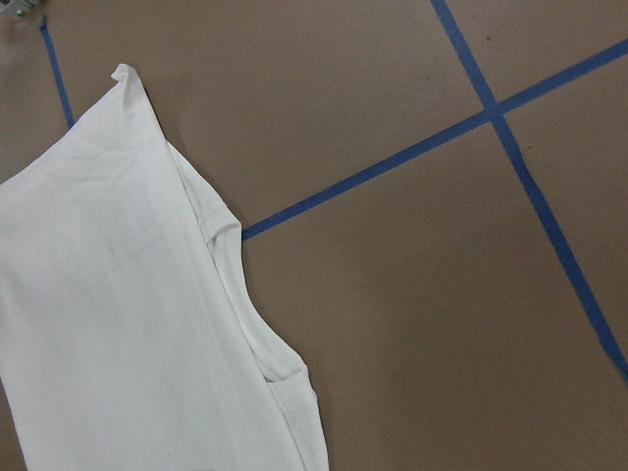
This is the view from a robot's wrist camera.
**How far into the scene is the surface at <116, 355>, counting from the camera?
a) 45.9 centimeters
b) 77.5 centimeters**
a

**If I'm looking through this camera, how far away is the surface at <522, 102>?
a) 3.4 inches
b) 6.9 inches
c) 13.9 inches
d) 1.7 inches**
c

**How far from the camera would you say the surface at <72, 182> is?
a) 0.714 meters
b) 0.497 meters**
b

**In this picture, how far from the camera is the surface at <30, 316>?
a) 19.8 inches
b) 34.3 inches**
a

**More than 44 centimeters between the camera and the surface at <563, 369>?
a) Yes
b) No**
b

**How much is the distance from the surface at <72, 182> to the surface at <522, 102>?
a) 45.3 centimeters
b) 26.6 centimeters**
a

